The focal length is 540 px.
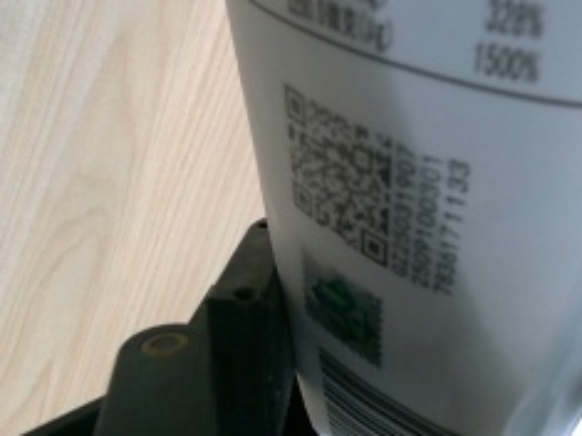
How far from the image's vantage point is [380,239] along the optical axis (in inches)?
2.43

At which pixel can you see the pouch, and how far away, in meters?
[466,169], 0.050 meters

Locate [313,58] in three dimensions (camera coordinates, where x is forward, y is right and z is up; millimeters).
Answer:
(54, 2, 16)

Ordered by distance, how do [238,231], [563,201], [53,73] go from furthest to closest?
[238,231]
[53,73]
[563,201]

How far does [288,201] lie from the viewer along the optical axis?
7.0 centimetres

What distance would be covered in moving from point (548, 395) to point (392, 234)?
3.0cm

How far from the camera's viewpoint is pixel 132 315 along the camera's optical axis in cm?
30.1

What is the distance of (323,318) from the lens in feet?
0.257

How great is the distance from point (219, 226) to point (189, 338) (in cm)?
25.5

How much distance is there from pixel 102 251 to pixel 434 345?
217 millimetres

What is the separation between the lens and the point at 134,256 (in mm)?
277

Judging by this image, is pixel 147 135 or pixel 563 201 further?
pixel 147 135

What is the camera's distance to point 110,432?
58 millimetres

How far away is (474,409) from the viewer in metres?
0.069

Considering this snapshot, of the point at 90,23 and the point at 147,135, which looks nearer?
the point at 90,23

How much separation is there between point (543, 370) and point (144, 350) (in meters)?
0.050

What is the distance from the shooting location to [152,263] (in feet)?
0.960

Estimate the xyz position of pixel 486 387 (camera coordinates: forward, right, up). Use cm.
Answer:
(6.6, 2.5, -2.2)
